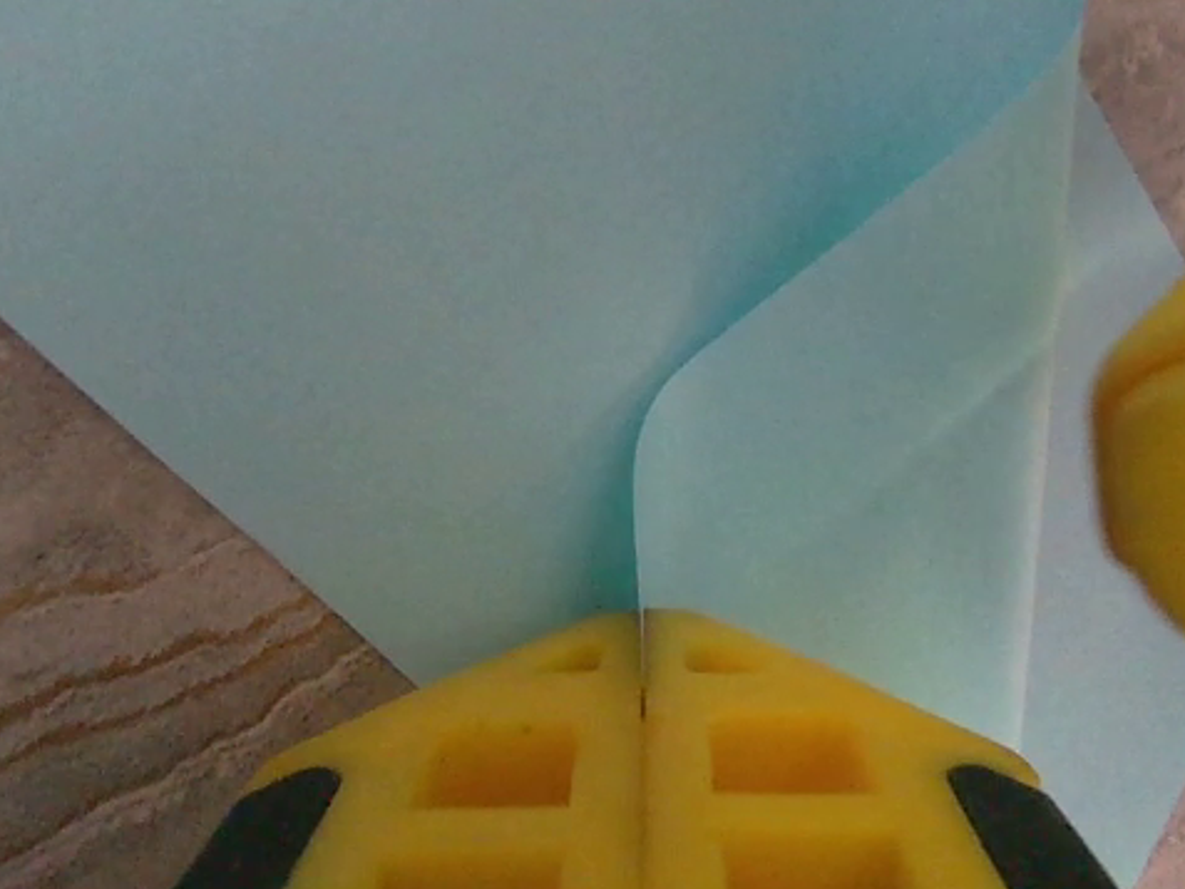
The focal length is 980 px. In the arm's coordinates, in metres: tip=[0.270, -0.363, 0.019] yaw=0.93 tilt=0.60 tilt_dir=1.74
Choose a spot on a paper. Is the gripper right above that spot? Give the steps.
Paper: at (438, 95)
Spot straight below the gripper: (628, 661)
Offset right in the picture ~ -0.019 m
Offset up in the picture ~ 0.053 m
Picture right, in the arm's axes = (cos(yaw), sin(yaw)) = (cos(0.93), sin(0.93)) = (0.598, 0.802)
Picture up, in the arm's axes = (-sin(yaw), cos(yaw)) = (-0.802, 0.598)
Move = offset right * picture right + offset up * picture up = -0.019 * (0.598, 0.802) + 0.053 * (-0.802, 0.598) = (-0.054, 0.016) m
Goal = tip + move = (0.270, -0.363) + (-0.054, 0.016) = (0.216, -0.347) m
Length of the move = sqrt((-0.054)**2 + 0.016**2) = 0.056 m
Lined up (within 0.02 m)? 0.056 >= 0.02, so no
